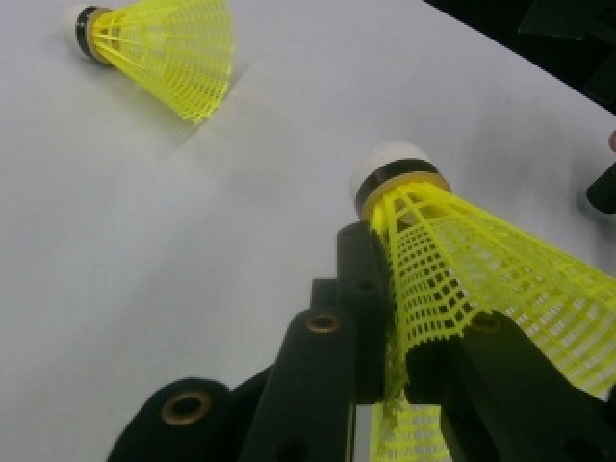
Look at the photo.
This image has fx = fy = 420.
Q1. Checking: how far is the held shuttlecock @ (x=468, y=280) from point (x=349, y=330)?
A1. Just about 1.0 inches.

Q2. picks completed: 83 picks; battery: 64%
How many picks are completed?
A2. 83 picks have been completed.

Q3. Which is the far one, point (x=85, y=299) or point (x=387, y=45)?
A3. Farther: point (x=387, y=45)

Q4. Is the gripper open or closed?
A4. Partly closed, around a shuttlecock.

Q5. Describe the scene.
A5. Two yellow shuttlecocks with white tips and black bands are on or above a pale, smooth surface. One lies at the upper left, while the other is nearer the camera among the gripper's black fingers. A dark area fills the upper right corner.

